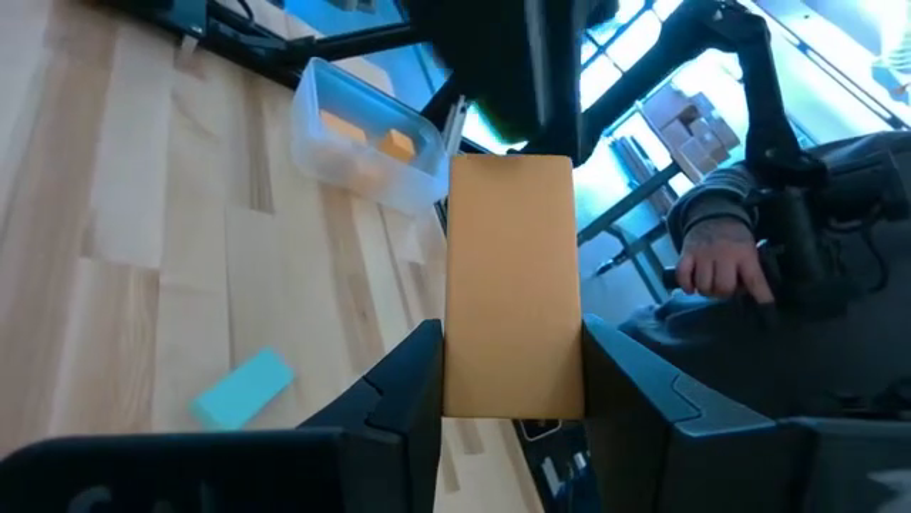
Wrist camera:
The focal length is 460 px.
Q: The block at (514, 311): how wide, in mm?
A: 29 mm
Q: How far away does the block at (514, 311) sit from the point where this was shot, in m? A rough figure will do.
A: 0.10 m
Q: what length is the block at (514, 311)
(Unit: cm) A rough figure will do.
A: 6 cm
